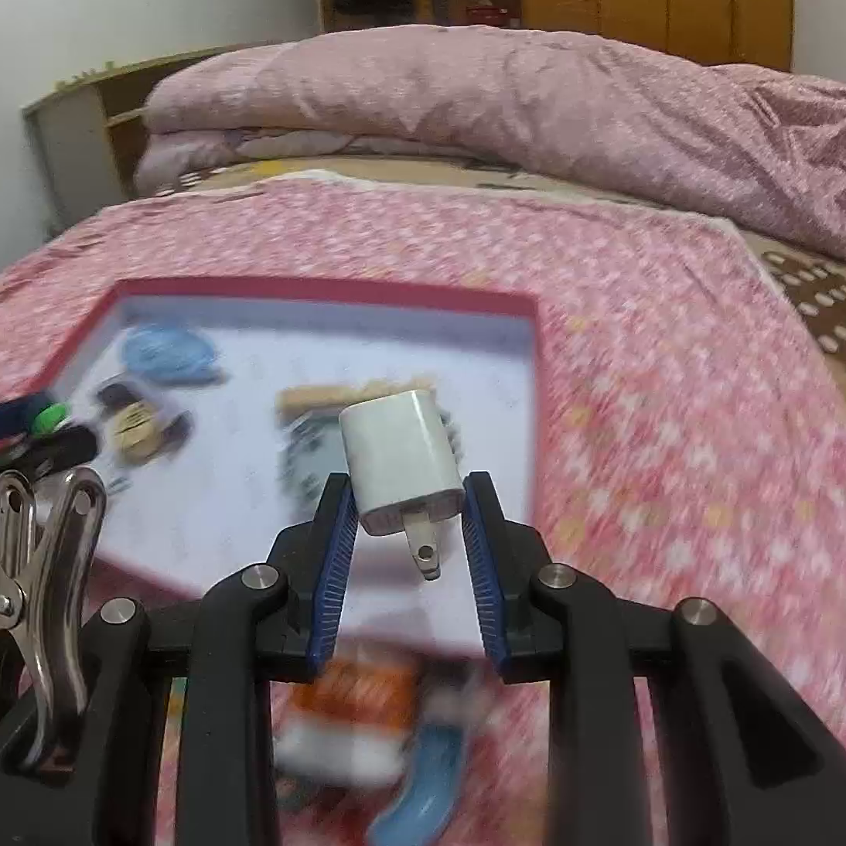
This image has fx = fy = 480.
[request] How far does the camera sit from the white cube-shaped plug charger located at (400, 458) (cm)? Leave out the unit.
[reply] 11
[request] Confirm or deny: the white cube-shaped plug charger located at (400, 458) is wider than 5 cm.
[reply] nope
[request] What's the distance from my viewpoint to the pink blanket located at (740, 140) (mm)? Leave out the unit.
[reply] 437
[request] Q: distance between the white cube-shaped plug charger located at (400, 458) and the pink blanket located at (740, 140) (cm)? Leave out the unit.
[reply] 60
